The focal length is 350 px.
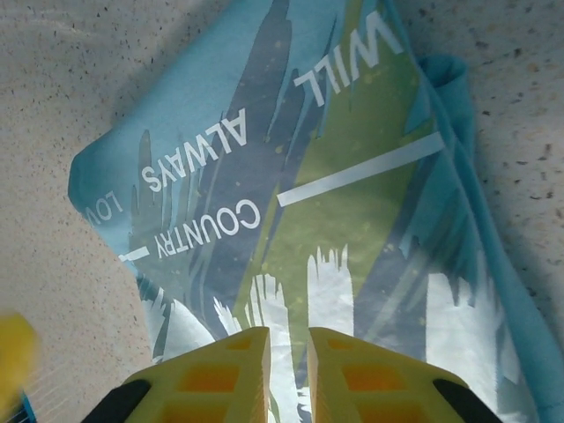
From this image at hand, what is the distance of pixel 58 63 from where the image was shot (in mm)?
239

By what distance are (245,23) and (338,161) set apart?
60 millimetres

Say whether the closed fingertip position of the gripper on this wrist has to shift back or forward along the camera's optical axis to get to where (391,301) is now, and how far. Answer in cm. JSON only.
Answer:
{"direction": "forward", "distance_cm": 2.3}

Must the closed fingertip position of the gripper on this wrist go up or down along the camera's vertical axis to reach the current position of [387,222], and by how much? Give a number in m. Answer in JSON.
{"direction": "up", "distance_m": 0.032}

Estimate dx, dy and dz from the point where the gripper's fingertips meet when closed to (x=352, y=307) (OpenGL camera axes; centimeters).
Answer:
(2.4, 0.1, -3.3)

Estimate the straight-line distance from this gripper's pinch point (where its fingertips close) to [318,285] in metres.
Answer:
0.041

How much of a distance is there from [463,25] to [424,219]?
2.67 inches

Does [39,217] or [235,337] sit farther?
[39,217]

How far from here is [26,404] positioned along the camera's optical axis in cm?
58.8

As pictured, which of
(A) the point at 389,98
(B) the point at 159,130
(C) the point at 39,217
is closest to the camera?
(A) the point at 389,98

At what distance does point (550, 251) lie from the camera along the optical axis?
119 millimetres

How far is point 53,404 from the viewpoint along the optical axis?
498 millimetres

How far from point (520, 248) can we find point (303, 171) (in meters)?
0.083

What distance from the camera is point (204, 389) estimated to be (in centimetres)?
7.2

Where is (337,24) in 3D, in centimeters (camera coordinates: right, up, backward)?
(1.7, 5.8, -10.4)

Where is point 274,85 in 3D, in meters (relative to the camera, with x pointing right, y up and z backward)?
(-0.003, 0.045, -0.119)

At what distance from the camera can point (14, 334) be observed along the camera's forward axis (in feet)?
0.415

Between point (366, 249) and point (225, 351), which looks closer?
point (225, 351)

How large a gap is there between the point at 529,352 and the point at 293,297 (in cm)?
8.6

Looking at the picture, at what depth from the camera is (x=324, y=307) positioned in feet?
0.436

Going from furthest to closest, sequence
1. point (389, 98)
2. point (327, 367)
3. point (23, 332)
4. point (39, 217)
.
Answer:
point (39, 217) → point (23, 332) → point (389, 98) → point (327, 367)

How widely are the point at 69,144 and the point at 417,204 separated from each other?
265mm

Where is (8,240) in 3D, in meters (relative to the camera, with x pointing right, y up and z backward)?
(-0.318, -0.029, -0.395)

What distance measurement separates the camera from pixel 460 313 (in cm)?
10.5

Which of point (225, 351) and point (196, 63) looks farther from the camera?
point (196, 63)

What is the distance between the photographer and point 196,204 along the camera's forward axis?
0.156m
